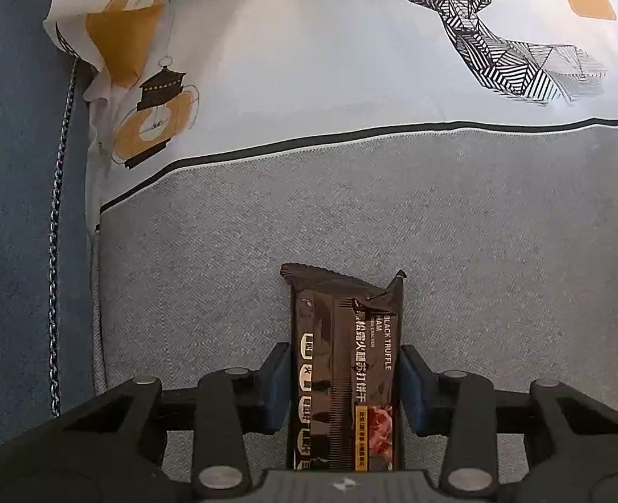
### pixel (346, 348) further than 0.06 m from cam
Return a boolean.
true

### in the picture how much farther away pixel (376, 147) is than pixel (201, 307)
0.028 m

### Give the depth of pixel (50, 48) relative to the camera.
0.179 m

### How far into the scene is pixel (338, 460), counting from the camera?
0.121 m

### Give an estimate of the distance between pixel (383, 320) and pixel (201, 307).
0.084 m

